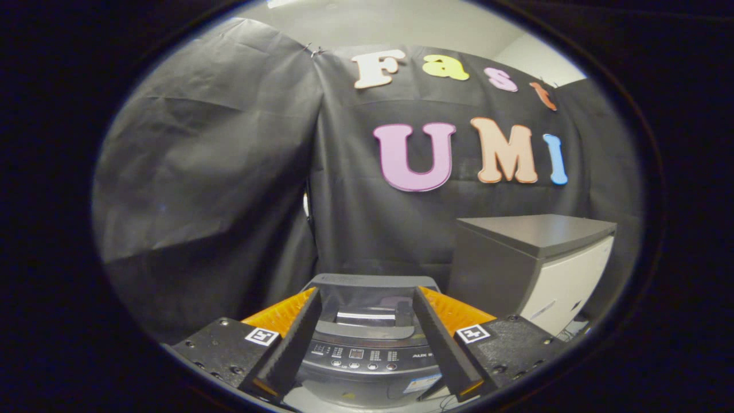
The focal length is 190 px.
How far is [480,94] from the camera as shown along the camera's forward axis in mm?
550

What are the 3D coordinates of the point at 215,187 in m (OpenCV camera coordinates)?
(-0.351, -0.069, 0.306)

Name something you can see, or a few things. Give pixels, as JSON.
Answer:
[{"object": "boxy cabinet", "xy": [533, 264]}, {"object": "washing machine", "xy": [367, 344]}]

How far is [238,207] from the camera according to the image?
1.254 ft

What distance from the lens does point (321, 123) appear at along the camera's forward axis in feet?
2.071

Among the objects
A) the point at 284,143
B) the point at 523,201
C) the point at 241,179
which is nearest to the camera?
the point at 241,179

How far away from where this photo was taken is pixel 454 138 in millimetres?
591

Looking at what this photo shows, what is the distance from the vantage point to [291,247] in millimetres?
607

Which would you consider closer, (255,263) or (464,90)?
(255,263)

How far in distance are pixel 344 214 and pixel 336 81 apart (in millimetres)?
688

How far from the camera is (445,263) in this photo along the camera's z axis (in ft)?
2.073

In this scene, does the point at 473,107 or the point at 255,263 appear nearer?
the point at 255,263

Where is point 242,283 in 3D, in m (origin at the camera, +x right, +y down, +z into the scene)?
(-0.347, 0.212, 0.379)

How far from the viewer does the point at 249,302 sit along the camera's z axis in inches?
15.31

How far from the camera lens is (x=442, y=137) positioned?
595 mm

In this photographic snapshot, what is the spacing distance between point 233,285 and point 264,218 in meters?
0.239

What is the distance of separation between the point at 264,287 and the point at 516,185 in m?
0.975

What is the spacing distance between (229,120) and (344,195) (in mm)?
491
